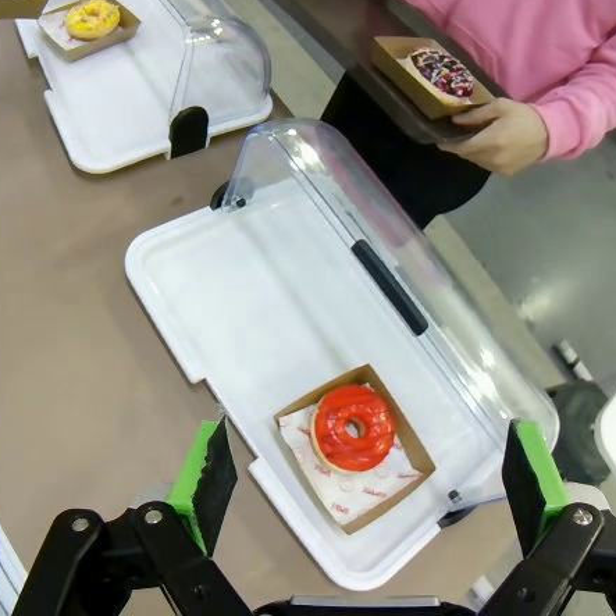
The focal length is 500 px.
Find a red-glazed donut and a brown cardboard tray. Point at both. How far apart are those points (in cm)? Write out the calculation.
Red-glazed donut: pixel (355, 406), depth ≈ 52.3 cm
Brown cardboard tray: pixel (362, 376), depth ≈ 55.3 cm
Offset across the image ≈ 2.9 cm
Depth offset = 55.3 - 52.3 = 3.0 cm
Total distance = √(offset across the image² + depth offset²) = √(2.9² + 3.0²) = 4.2 cm
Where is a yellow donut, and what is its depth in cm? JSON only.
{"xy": [93, 18], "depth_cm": 64.3}
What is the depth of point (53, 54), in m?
0.618
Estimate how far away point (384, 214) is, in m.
0.459
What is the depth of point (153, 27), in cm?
72.4
